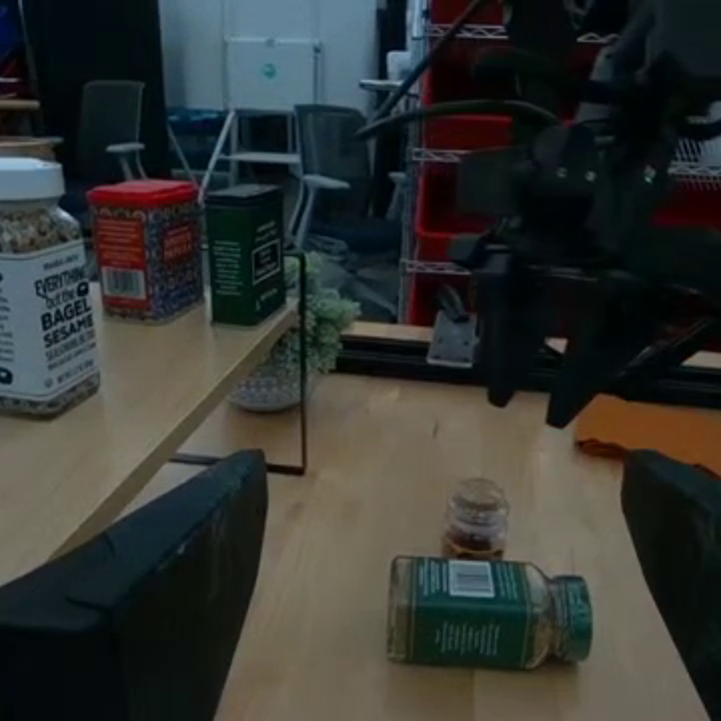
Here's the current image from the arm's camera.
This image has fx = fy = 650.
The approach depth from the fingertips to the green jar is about 173 millimeters.
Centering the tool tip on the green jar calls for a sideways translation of 41 millimeters right.
